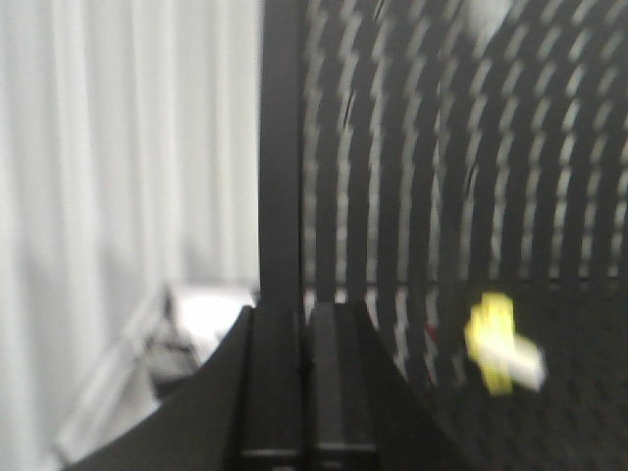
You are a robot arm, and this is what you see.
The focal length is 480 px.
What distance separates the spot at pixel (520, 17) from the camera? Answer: ~0.232 m.
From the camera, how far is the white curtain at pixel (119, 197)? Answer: ~0.937 m.
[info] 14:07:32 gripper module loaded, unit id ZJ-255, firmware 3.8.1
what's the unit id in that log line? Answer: ZJ-255
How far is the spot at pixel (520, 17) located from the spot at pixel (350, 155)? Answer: ~0.103 m.
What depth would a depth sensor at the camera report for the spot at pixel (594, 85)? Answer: ~0.241 m.
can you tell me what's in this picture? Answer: a blurry view past a dark gripper at the bottom, with pale vertical folds on the left, a dark panel with rows of light slots on the right, and a small two-tone object near it.
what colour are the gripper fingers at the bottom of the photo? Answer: they're black.
